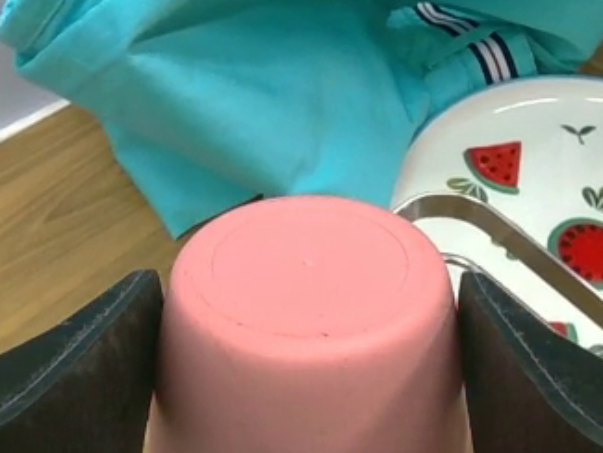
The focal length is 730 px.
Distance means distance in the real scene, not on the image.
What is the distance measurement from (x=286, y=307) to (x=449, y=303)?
0.096ft

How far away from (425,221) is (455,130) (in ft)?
0.190

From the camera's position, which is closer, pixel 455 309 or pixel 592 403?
pixel 592 403

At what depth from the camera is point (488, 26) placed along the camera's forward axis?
399 millimetres

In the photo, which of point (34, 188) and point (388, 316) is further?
point (34, 188)

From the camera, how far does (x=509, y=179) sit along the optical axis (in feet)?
1.232

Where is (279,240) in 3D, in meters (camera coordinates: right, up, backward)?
(-0.004, -0.003, -0.140)

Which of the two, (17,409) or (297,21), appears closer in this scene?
(17,409)

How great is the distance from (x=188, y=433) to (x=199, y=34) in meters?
0.186

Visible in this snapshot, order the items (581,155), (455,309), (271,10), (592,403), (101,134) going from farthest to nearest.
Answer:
(101,134) → (581,155) → (271,10) → (455,309) → (592,403)

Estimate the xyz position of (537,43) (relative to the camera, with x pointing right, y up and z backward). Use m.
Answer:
(0.132, 0.102, -0.396)

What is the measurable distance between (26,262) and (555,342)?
31.6 cm

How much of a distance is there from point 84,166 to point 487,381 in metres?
0.324

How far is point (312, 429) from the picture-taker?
0.117 m

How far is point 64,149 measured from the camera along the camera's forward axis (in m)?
0.410

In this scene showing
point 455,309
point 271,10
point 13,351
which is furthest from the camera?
point 271,10

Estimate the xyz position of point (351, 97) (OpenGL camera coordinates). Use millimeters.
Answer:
(23, 60, -334)

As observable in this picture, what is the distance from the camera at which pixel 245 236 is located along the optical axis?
14.2 centimetres

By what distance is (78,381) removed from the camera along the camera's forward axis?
0.336 ft

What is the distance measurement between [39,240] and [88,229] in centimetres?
2.4

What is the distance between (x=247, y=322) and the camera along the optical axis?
0.394 feet

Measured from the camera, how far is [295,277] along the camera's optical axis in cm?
13.1

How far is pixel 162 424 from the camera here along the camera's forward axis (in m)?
0.135
